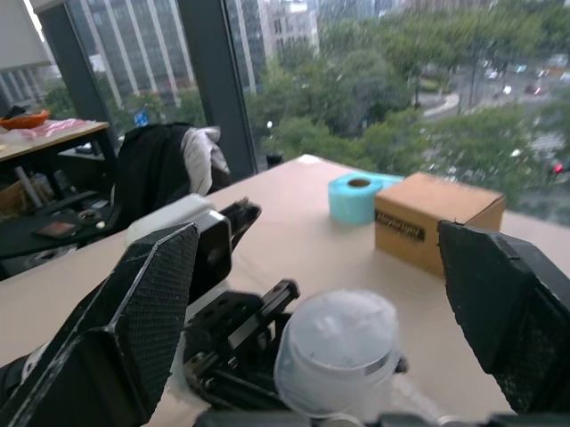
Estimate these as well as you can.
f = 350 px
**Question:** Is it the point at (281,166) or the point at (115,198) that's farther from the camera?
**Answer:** The point at (115,198), it's more distant.

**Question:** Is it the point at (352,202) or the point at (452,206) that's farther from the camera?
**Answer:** The point at (352,202), it's more distant.

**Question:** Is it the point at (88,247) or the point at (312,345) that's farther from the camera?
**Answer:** The point at (88,247), it's more distant.

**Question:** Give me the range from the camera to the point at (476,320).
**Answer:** Close to 82 mm.

